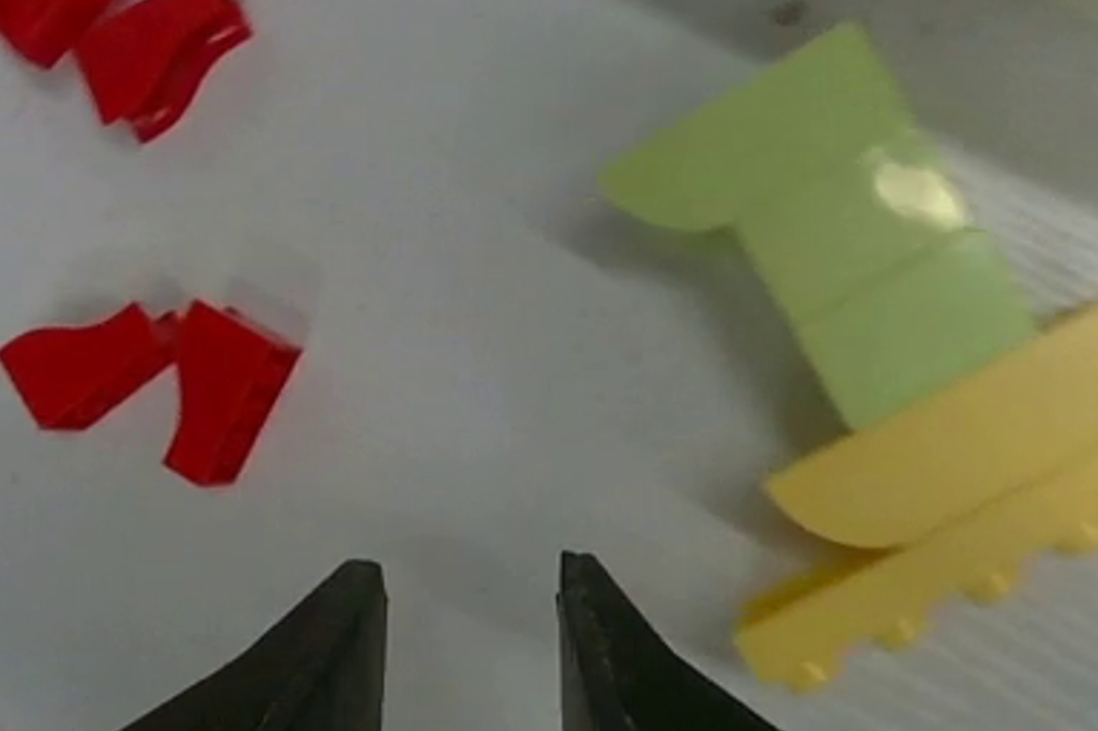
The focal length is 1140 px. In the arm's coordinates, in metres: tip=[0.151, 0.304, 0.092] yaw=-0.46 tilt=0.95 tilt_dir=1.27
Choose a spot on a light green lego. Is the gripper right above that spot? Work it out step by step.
Light green lego: at (812, 161)
Where the gripper would land: (563, 557)
Offset right in the picture ≈ 0.046 m
Offset up in the picture ≈ 0.063 m
Picture right, in the arm's axes = (cos(yaw), sin(yaw)) = (cos(-0.46), sin(-0.46)) = (0.896, -0.444)
Picture up, in the arm's axes = (-sin(yaw), cos(yaw)) = (0.444, 0.896)
Move = offset right × picture right + offset up × picture up = 0.046 × (0.896, -0.444) + 0.063 × (0.444, 0.896) = (0.069, 0.036) m
Target = tip + move = (0.151, 0.304) + (0.069, 0.036) = (0.220, 0.340) m
Length of the move = √(0.069² + 0.036²) = 0.078 m
Lined up (within 0.02 m)? 0.078 ≥ 0.02, so no
